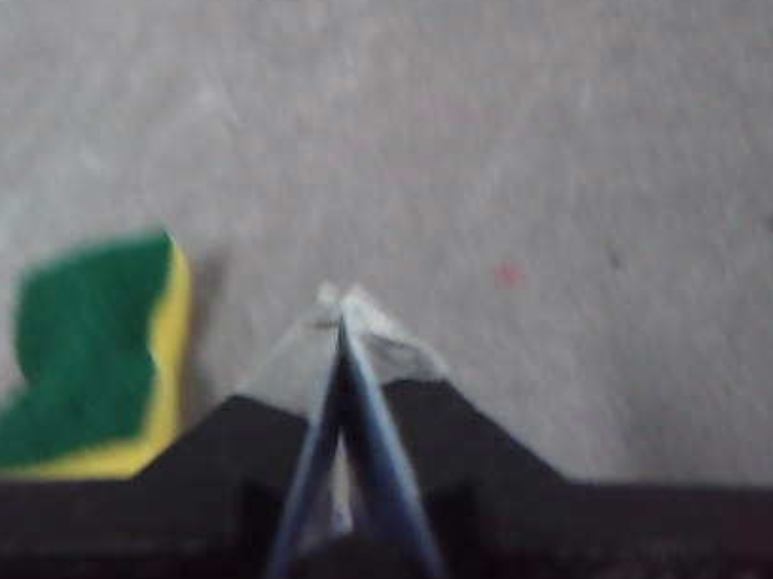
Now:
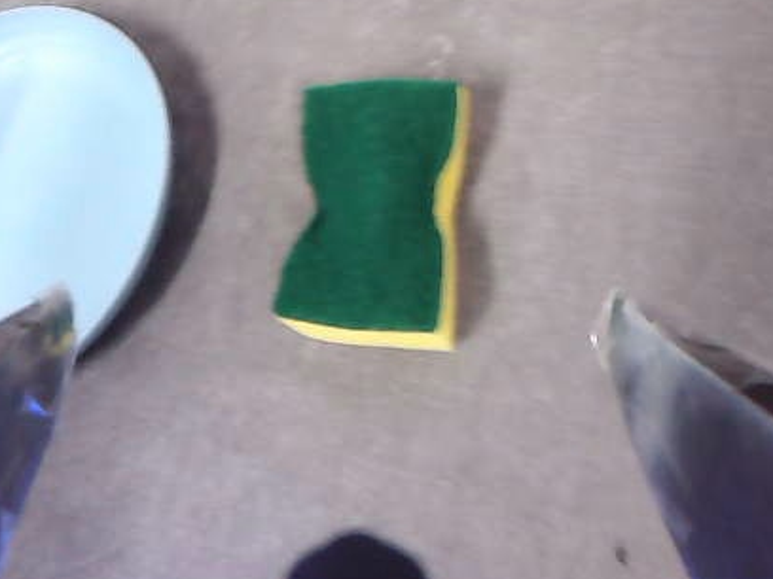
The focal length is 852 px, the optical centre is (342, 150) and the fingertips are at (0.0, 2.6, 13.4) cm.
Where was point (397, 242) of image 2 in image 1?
[103, 370]
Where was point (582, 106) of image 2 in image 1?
[294, 257]
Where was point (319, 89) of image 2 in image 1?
[33, 273]
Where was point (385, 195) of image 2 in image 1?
[94, 336]
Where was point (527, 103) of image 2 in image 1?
[246, 267]
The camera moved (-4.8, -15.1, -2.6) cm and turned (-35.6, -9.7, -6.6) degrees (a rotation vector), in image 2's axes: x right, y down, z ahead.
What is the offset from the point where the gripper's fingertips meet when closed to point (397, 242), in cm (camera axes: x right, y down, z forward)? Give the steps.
In image 1: (103, 370)
Lens distortion: small
Without the rotation = (103, 370) rotated by (35.6, 9.7, 6.6) degrees = (258, -199)
Shift in y = -199 − 242 = -441 px
Pixels from centre = -199 − 150 = -349 px
Depth = (focal length × move down − pixels from centre × move ahead) ÷ shift = (852 × (-15.1) − (-349) × (-2.6)) ÷ (-441) = (-12865.2 − 907.4) ÷ (-441) = -13772.6 ÷ (-441) = 31.2 cm
Right of the camera = (x − centre x) × depth ÷ focal length = (397 − 342) × 31.2 ÷ 852 = 2.0 cm
Down from the camera = (y − centre y) × depth ÷ focal length = (242 − 150) × 31.2 ÷ 852 = 3.4 cm
Offset = (right, down, depth) − fingertips = (2.0, 3.4, 31.2) − (0.0, 2.6, 13.4) = (2.0, 0.8, 17.8) cm
Between the fingers? no
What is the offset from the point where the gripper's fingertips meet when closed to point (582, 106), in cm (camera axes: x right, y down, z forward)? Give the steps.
In image 1: (294, 257)
Lens distortion: small
Without the rotation = (294, 257) rotated by (35.6, 9.7, 6.6) degrees = (468, -311)
Shift in y = -311 − 106 = -417 px
Pixels from centre = -311 − 150 = -461 px
Depth = (focal length × move down − pixels from centre × move ahead) ÷ shift = (852 × (-15.1) − (-461) × (-2.6)) ÷ (-417) = (-12865.2 − 1198.6) ÷ (-417) = -14063.8 ÷ (-417) = 33.7 cm
Right of the camera = (x − centre x) × depth ÷ focal length = (582 − 342) × 33.7 ÷ 852 = 9.5 cm
Down from the camera = (y − centre y) × depth ÷ focal length = (106 − 150) × 33.7 ÷ 852 = -1.7 cm
Offset = (right, down, depth) − fingertips = (9.5, -1.7, 33.7) − (0.0, 2.6, 13.4) = (9.5, -4.3, 20.3) cm
Between the fingers? no
